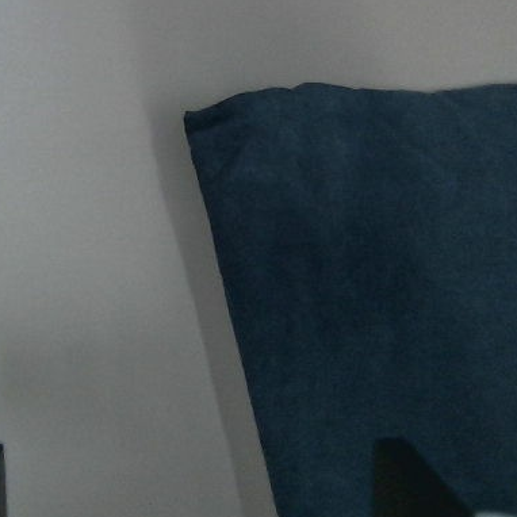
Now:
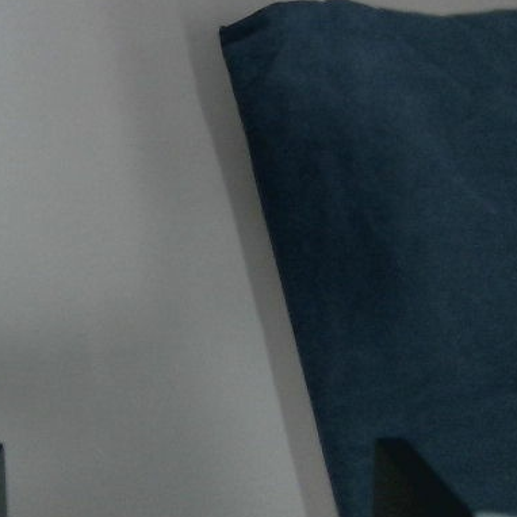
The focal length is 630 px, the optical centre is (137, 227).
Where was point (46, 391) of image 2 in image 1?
[59, 450]
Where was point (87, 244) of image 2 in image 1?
[102, 296]
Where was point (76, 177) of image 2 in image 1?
[91, 228]
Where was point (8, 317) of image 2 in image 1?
[22, 372]
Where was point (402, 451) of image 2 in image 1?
on the gripper
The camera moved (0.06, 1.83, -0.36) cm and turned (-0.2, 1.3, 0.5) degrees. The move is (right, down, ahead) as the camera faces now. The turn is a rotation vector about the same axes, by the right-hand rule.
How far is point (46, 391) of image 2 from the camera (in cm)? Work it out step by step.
In image 1: (59, 450)
Lens distortion: small
Without the rotation = (59, 450) rotated by (0.2, -1.3, -0.5) degrees = (46, 449)
Disparity in y = 449 − 391 = 58 px
Pixels from centre = 449 − 227 = 222 px
Depth = (focal length × move down − pixels from centre × move ahead) / disparity = (630 × 1.83 − 222 × (-0.36)) / 58 = (1152.9 − (-79.92)) / 58 = 1232.82 / 58 = 21.3 cm
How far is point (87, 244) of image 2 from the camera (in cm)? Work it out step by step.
In image 1: (102, 296)
Lens distortion: small
Without the rotation = (102, 296) rotated by (0.2, -1.3, -0.5) degrees = (88, 294)
Disparity in y = 294 − 244 = 50 px
Pixels from centre = 294 − 227 = 67 px
Depth = (focal length × move down − pixels from centre × move ahead) / disparity = (630 × 1.83 − 67 × (-0.36)) / 50 = (1152.9 − (-24.12)) / 50 = 1177.02 / 50 = 23.5 cm
